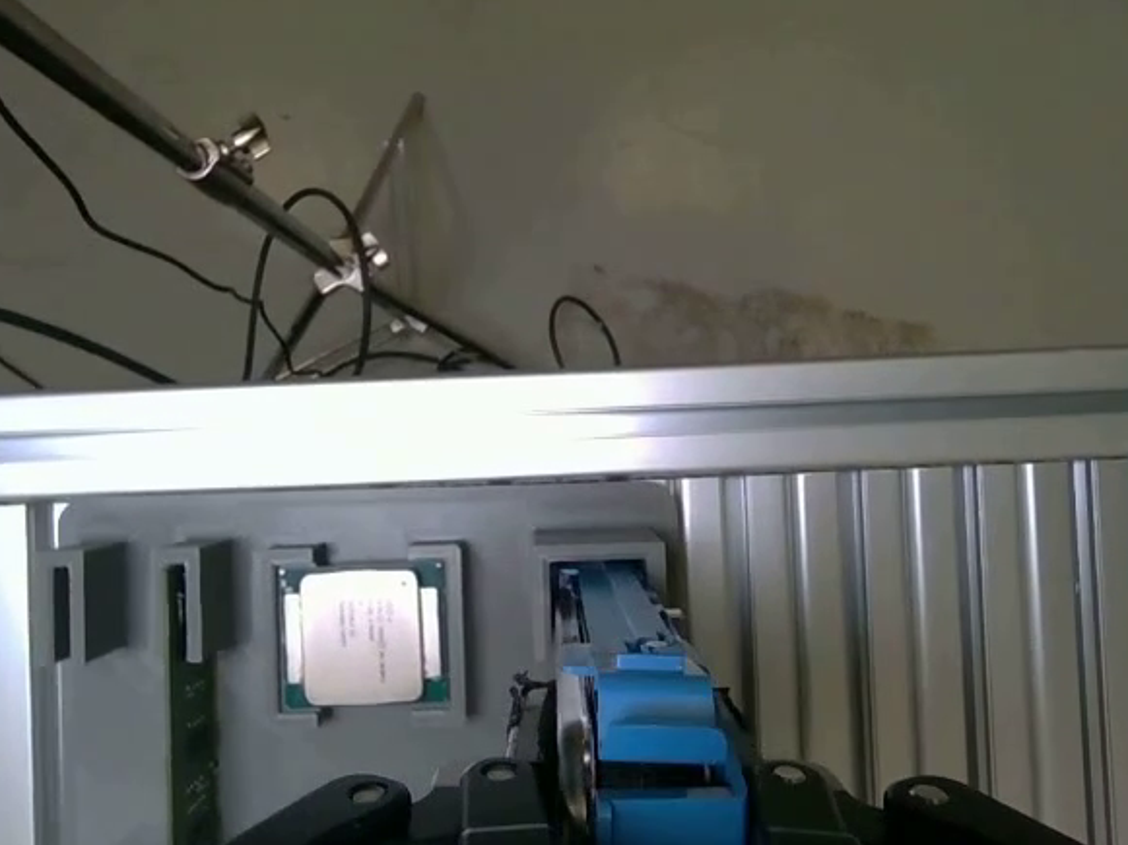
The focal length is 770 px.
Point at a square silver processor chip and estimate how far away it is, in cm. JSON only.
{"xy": [362, 659], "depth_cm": 24.0}
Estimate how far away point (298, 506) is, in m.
0.258
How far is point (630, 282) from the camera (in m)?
1.118
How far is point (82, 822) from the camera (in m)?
0.251
